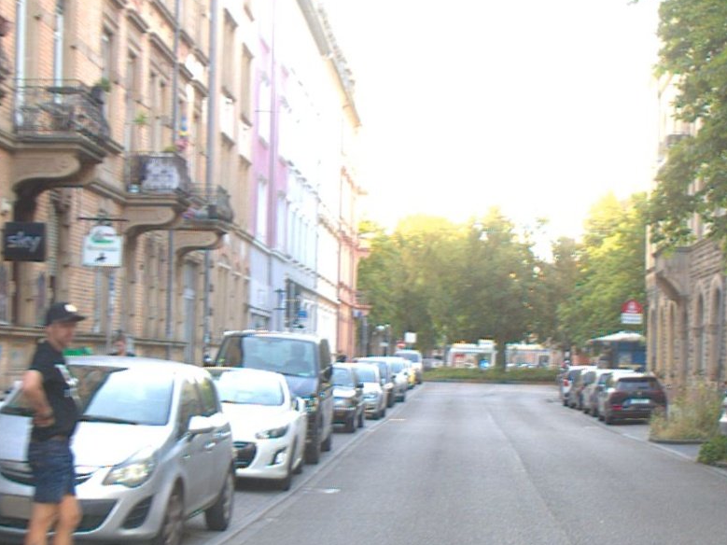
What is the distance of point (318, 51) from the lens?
71183 mm

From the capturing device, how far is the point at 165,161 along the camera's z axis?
31.1m

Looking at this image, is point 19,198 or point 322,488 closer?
point 322,488

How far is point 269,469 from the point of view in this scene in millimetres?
18019

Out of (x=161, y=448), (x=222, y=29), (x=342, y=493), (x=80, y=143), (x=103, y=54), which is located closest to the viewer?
(x=161, y=448)

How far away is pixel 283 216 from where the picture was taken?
5746 cm

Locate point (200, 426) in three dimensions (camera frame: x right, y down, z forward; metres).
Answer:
(-1.31, 1.18, 11.99)

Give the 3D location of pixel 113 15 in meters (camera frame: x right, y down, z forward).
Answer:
(-4.92, -4.82, 29.67)

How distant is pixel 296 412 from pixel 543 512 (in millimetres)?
4079

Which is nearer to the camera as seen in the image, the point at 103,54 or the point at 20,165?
the point at 20,165

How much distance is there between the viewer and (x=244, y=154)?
4799cm

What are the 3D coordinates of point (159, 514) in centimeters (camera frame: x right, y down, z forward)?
(-150, 170, 1096)

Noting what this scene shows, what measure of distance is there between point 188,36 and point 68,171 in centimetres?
1446

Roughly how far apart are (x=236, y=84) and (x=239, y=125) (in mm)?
1325

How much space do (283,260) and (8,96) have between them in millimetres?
34629

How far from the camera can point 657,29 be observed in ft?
89.6

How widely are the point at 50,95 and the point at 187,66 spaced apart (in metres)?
13.9

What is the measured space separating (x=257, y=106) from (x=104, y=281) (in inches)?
833

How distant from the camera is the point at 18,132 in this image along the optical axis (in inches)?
909

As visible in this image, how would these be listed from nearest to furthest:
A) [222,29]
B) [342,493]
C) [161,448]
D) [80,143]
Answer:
1. [161,448]
2. [342,493]
3. [80,143]
4. [222,29]

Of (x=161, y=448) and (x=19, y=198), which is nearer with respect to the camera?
(x=161, y=448)

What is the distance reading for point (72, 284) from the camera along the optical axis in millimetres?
26734

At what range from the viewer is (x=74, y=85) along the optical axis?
26.9m
